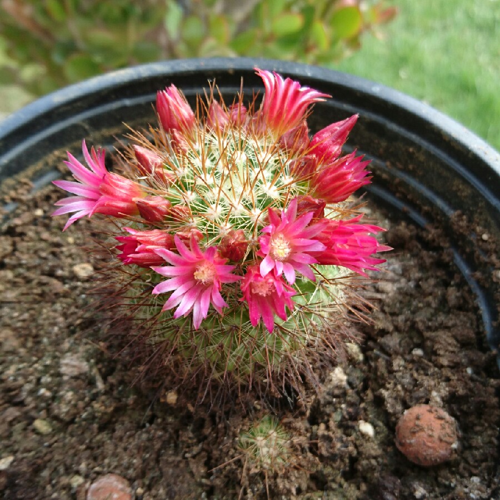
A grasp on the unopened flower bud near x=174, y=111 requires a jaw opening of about 0.007 metres.
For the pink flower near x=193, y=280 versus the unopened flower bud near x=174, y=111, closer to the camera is the pink flower.
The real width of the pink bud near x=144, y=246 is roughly 0.007 metres.
